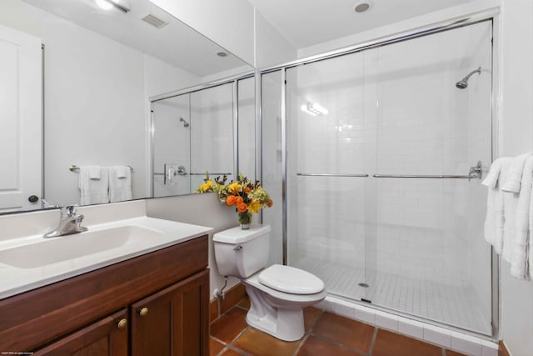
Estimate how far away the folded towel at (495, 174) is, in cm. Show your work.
Opposite edges: (505, 156), (488, 187)
Physical size ≈ 16.0 cm
Apparent size = √((505 - 488)² + (187 - 156)²) = 35 px
Focal length ≈ 240 px
Distance = focal length × physical size / apparent size = 240 × 16.0 / 35 = 109.7 cm
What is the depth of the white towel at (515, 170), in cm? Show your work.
Opposite edges: (523, 153), (509, 192)
Physical size ≈ 15.5 cm
Apparent size = √((523 - 509)² + (192 - 153)²) = 41 px
Distance = focal length × physical size / apparent size = 240 × 15.5 / 41 = 90.7 cm
